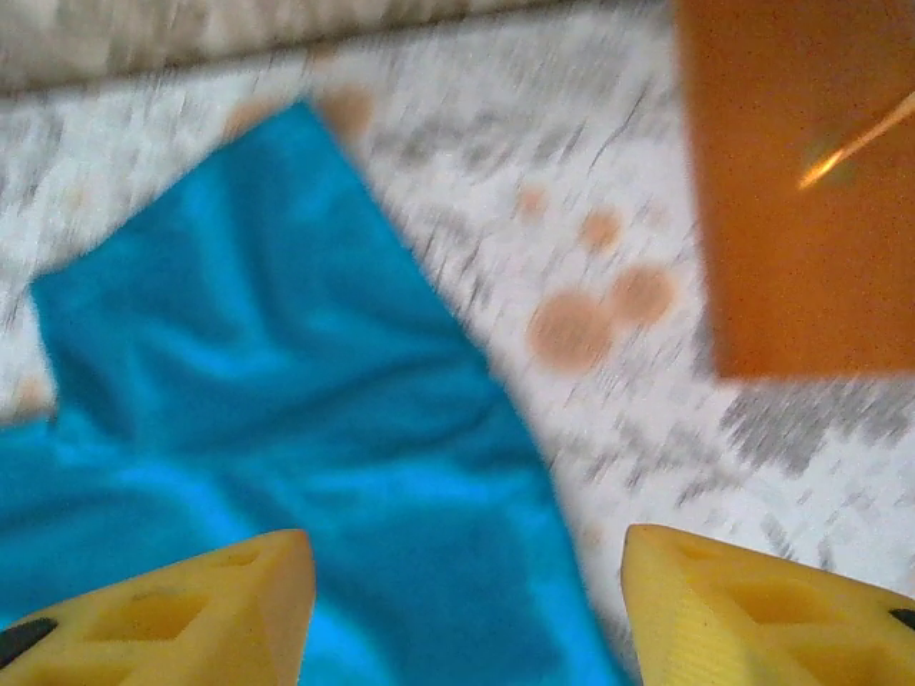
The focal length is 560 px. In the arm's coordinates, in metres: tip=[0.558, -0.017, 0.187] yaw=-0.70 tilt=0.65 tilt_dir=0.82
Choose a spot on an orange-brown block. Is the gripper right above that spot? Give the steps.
Orange-brown block: at (801, 215)
Where the gripper would land: (451, 499)
Error right in the picture ≈ 0.168 m
Error up in the picture ≈ 0.128 m
Picture right, in the arm's axes = (cos(yaw), sin(yaw)) = (cos(-0.70), sin(-0.70)) = (0.765, -0.644)
Picture up, in the arm's axes = (-sin(yaw), cos(yaw)) = (0.644, 0.765)
Move = error right * picture right + error up * picture up = 0.168 * (0.765, -0.644) + 0.128 * (0.644, 0.765) = (0.211, -0.010) m
Goal = tip + move = (0.558, -0.017) + (0.211, -0.010) = (0.769, -0.027) m
Length of the move = sqrt(0.211^2 + (-0.010)^2) = 0.211 m
Lined up (within 0.02 m)? 0.211 >= 0.02, so no
